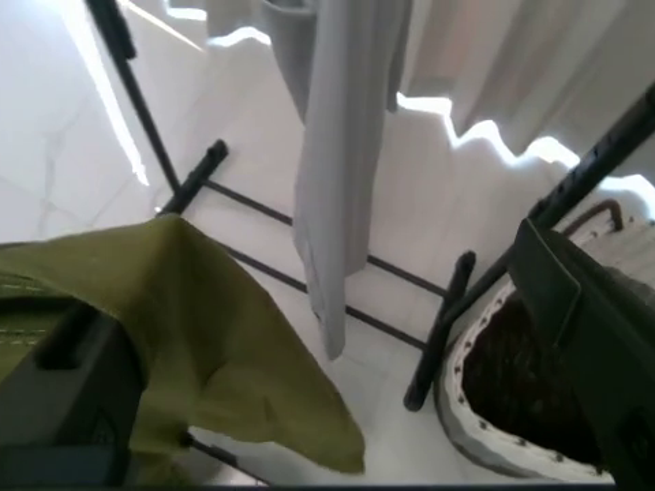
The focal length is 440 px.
- What's the depth of the spot at column 259, row 465 in this frame (inches)?
- The spot at column 259, row 465 sits about 34.7 inches away.
- Between the spot at column 235, row 209 and the spot at column 269, row 244, what's the distance (inches)?
- I'd say 5.4 inches.
- how far away is the spot at column 183, row 38 from the spot at column 448, row 96
I need it in inches.
- Around 33.8 inches, point to point.
- Has the spot at column 183, row 38 got more than 40 inches of space between it and the camera? Answer yes or no.
- Yes.
- Does the spot at column 269, row 244 or the spot at column 333, row 68 sit farther from the camera?
- The spot at column 269, row 244, I'd say.
- Depth estimate for the spot at column 235, row 209, please. I need it in inches.
- Depth: 45.0 inches.
- Guess how far the spot at column 448, row 96 is from the lens. I need it in inches.
- 51.0 inches.
- Give the depth of the spot at column 120, row 131 relative to the camera. I need it in inches.
- Maybe 48.4 inches.
